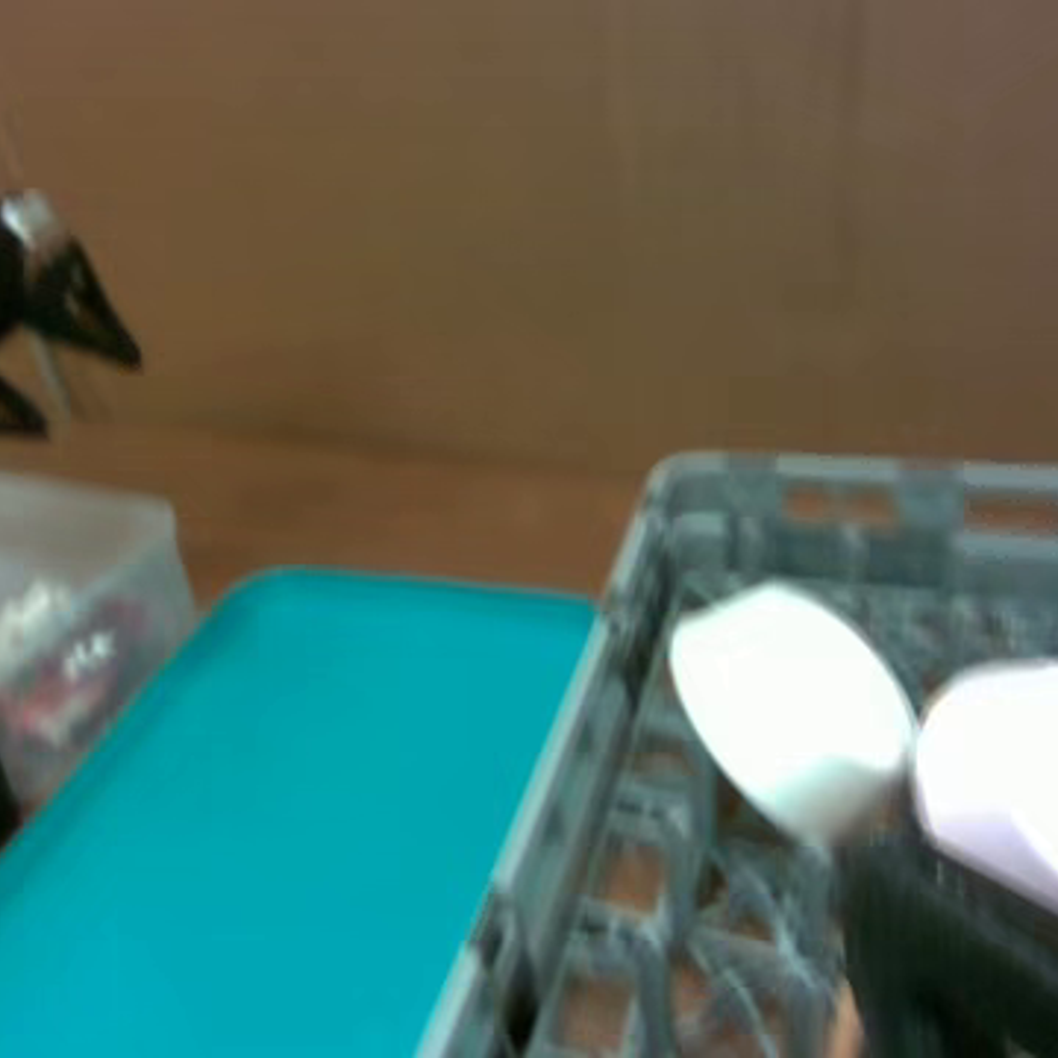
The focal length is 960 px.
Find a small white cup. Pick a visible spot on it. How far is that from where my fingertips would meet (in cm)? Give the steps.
Where the fingertips would meet: at (389, 875), depth ≈ 9.5 cm
Small white cup: at (794, 700), depth ≈ 39.5 cm
Ahead = object depth − fingertip depth = 39.5 − 9.5 = 30.0 cm
Right of the fingertips ≈ 16.8 cm
Down from the fingertips ≈ 3.8 cm
Straight-line distance = √(ahead² + right² + down²) = √(30.0² + 16.8² + 3.8²) = 34.6 cm
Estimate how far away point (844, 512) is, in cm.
56.0
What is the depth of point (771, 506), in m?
0.575
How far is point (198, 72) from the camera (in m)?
0.775
